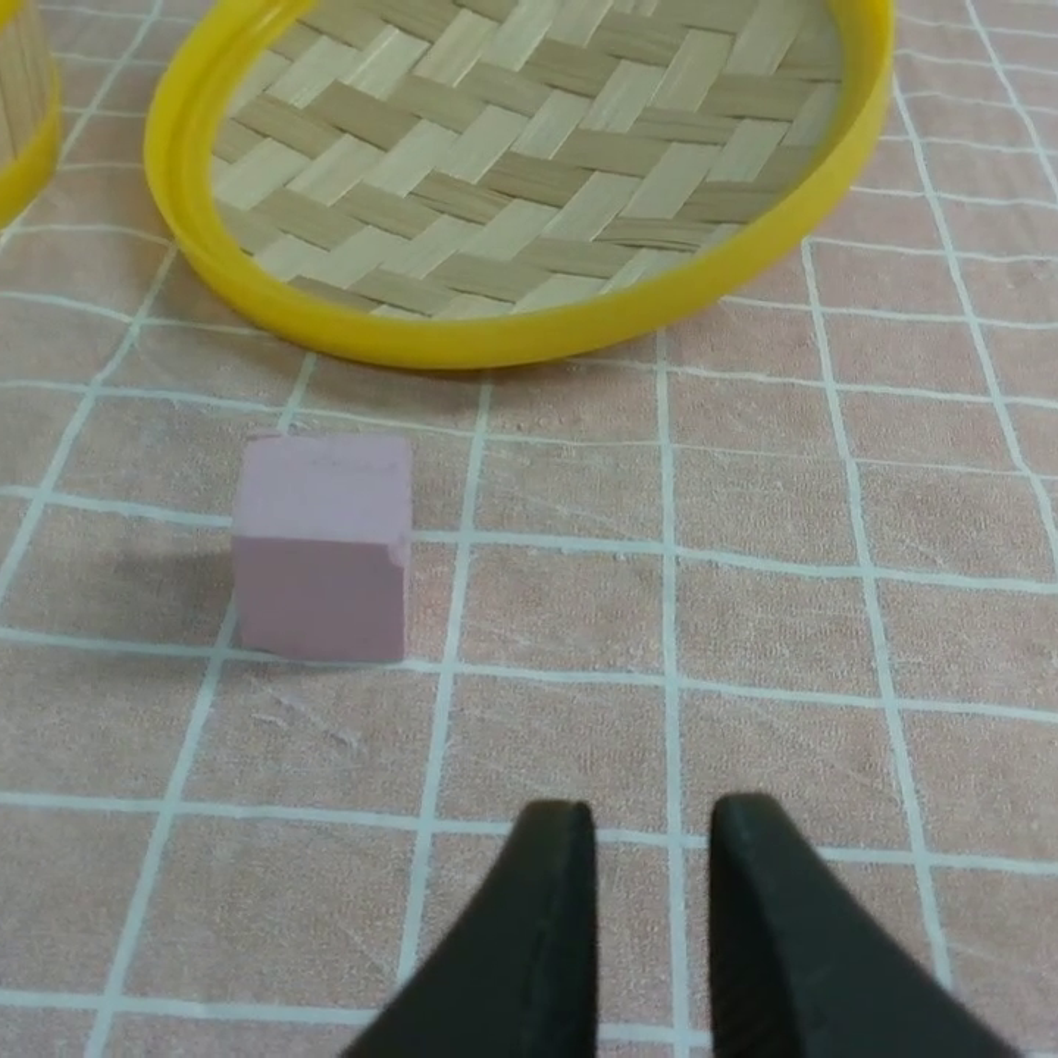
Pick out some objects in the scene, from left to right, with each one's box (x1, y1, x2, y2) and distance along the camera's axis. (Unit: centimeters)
1. yellow woven basket lid: [198, 0, 886, 367]; 41.1 cm
2. pink cube: [232, 435, 411, 663]; 26.3 cm

